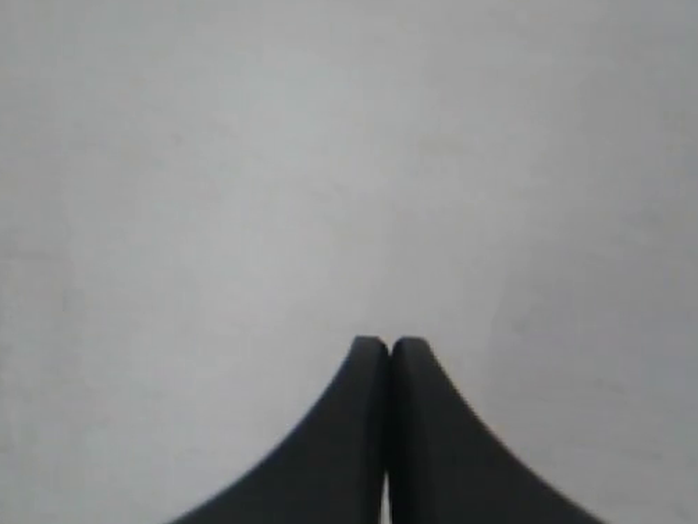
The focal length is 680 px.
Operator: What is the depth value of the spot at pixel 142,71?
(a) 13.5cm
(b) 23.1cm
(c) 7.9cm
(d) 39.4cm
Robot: b
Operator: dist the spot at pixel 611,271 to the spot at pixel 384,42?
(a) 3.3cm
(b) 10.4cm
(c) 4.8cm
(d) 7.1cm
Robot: b
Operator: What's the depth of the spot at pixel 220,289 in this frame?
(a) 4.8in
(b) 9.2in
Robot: b
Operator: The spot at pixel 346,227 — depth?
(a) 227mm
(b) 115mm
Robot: a
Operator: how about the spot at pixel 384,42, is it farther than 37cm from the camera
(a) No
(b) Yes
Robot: a
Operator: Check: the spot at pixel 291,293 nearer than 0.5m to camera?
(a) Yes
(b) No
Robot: a
